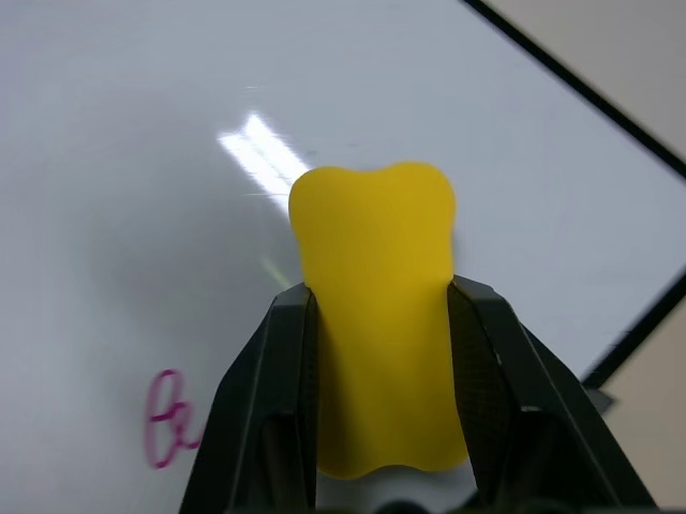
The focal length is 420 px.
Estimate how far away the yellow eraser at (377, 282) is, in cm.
9.0
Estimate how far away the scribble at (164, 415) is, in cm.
10.4
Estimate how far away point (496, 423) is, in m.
0.066
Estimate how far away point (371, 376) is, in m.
0.089
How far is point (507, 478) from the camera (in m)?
0.067
